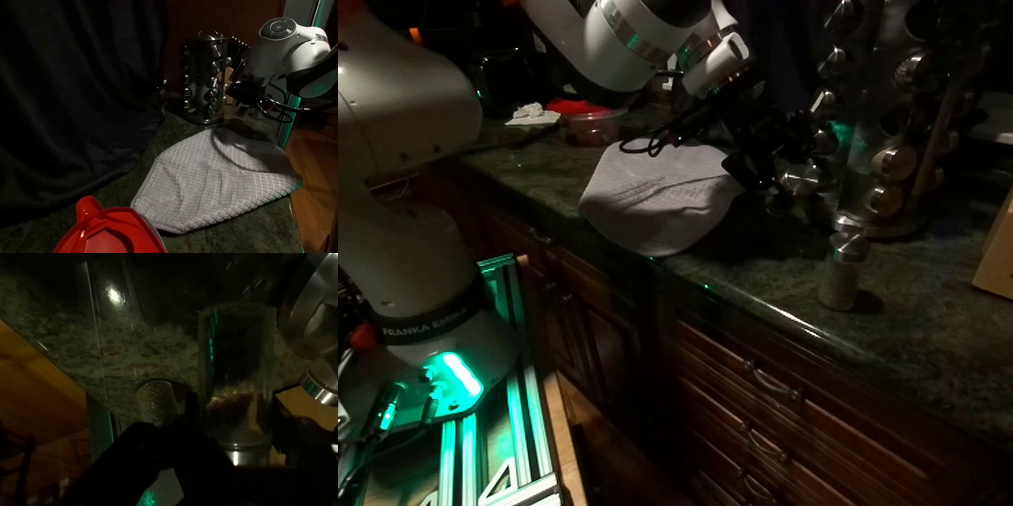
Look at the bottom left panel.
Between the point at (x=244, y=371) and the point at (x=19, y=324), which is at greater depth? Answer in a sentence. Comparing the point at (x=19, y=324) and the point at (x=244, y=371), the more distant object is the point at (x=19, y=324).
The point at (x=52, y=425) and the point at (x=52, y=291): which is further from the camera? Answer in a sentence. For the point at (x=52, y=425) versus the point at (x=52, y=291), the deeper object is the point at (x=52, y=425).
Determine whether the point at (x=17, y=461) or the point at (x=86, y=374) is closer to the camera. Answer in a sentence. Between the point at (x=17, y=461) and the point at (x=86, y=374), the one closer to the camera is the point at (x=86, y=374).
Measure how far the point at (x=244, y=371) and the point at (x=19, y=324) are from each other. [mm] Answer in a sentence. Measured point to point, the point at (x=244, y=371) and the point at (x=19, y=324) are 158 mm apart.
What's the depth to the point at (x=22, y=397)? [mm] Answer in a sentence. The distance between the lens and the point at (x=22, y=397) is 1644 mm.
In the actual world, the point at (x=52, y=425) is how far from the point at (x=22, y=397)? [mm] Answer in a sentence. Going straight from the point at (x=52, y=425) to the point at (x=22, y=397) covers 436 mm.
